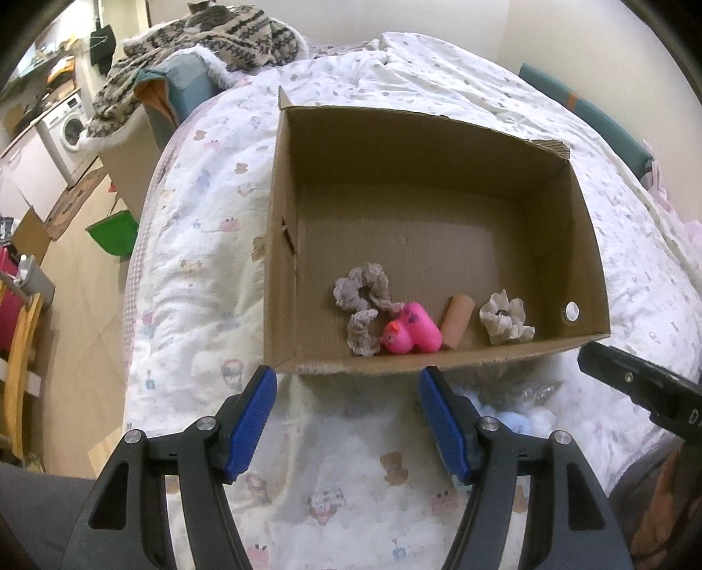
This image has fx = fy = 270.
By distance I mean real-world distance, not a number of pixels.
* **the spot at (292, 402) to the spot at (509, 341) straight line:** 0.20m.
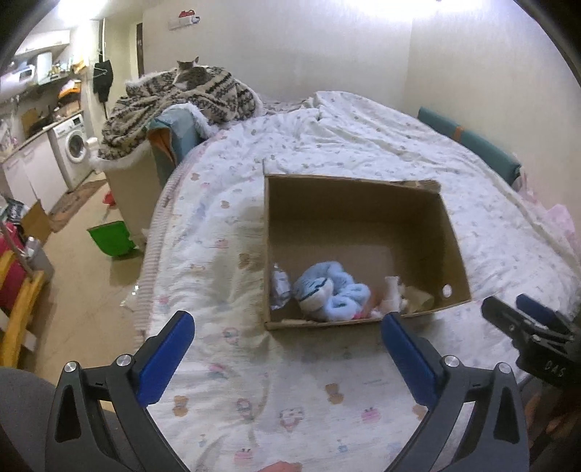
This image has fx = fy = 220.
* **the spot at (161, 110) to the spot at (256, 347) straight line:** 0.68m.
